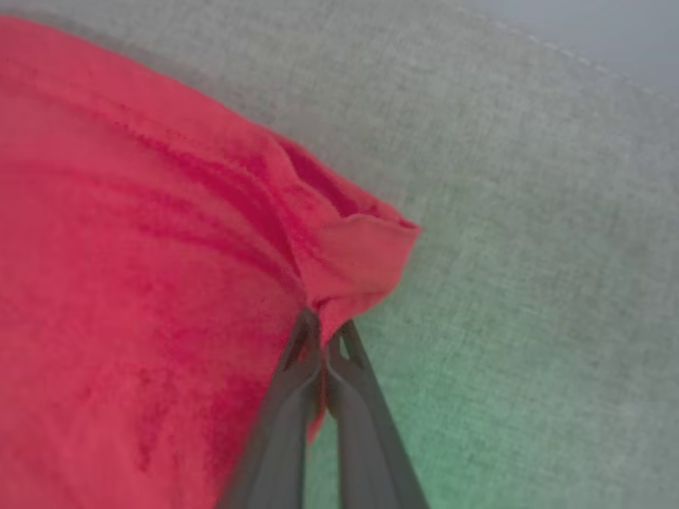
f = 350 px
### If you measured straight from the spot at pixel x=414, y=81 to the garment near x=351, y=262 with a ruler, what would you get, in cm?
6.7

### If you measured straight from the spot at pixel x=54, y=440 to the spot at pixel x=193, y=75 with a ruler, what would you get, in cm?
12.6

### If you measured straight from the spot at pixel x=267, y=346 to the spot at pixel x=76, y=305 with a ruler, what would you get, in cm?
6.5

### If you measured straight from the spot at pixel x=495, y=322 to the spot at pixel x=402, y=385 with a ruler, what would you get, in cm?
3.8

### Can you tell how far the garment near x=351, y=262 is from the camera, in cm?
10.4

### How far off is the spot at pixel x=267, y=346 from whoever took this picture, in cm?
10.9

